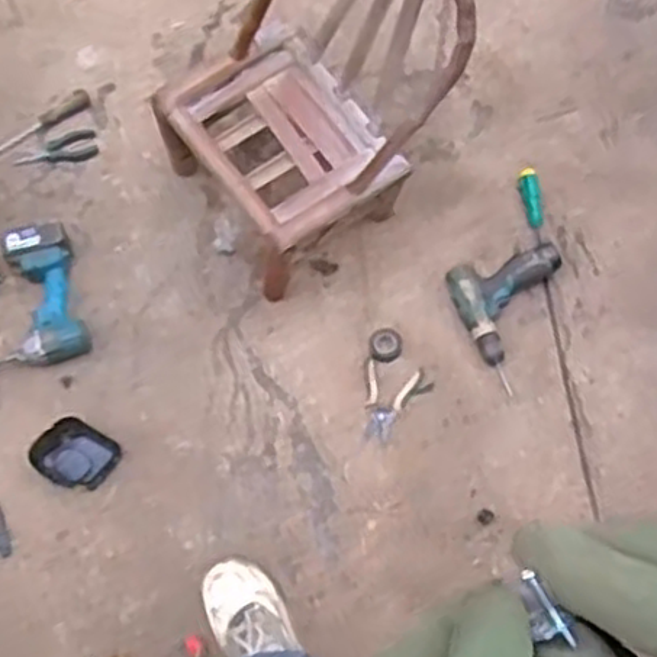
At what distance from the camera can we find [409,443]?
5.123 feet

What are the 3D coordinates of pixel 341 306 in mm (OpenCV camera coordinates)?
(23, -37, 1684)

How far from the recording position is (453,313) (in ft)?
5.443

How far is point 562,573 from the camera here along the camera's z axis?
0.919 feet

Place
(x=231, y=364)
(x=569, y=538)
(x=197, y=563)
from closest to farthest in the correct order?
(x=569, y=538)
(x=197, y=563)
(x=231, y=364)

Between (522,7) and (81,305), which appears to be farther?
(522,7)

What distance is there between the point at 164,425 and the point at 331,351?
1.013 ft

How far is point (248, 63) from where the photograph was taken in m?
1.657

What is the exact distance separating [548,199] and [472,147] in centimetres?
17.1

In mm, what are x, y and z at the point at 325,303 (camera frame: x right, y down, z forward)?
(-5, -42, 1692)

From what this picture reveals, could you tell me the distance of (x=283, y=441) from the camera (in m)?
1.565

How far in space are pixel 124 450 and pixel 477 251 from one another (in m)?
0.704

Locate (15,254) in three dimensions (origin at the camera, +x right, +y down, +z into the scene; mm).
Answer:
(-525, -123, 1613)

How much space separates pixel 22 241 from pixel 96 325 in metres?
0.193

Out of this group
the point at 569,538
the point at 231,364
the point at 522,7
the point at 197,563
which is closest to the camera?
the point at 569,538

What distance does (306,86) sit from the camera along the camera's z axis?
161.7cm

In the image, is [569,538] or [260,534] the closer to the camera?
[569,538]

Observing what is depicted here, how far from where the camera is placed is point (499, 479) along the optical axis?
1.545m

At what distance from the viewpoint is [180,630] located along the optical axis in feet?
4.770

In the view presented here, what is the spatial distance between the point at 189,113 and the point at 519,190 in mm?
613

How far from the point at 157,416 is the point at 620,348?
2.601 ft

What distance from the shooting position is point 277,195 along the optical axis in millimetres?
1777
